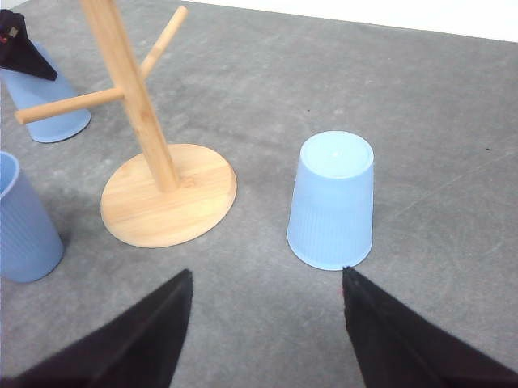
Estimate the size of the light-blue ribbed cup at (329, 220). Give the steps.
Actual size ≈ 12.5 cm
Edge pixels: (328, 269), (332, 131)
Apparent size = √((332 − 328)² + (269 − 131)²) = 138 px
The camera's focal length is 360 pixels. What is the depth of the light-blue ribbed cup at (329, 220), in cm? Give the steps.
Distance from the camera = focal length × actual size ÷ apparent size = 360 × 12.5 ÷ 138 = 32.6 cm
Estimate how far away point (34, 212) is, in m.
0.323
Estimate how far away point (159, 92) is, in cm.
56.5
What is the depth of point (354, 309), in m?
0.109
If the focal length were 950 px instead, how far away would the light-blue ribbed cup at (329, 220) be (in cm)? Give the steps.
Distance from the camera = focal length × actual size ÷ apparent size = 950 × 12.5 ÷ 138 = 86.1 cm
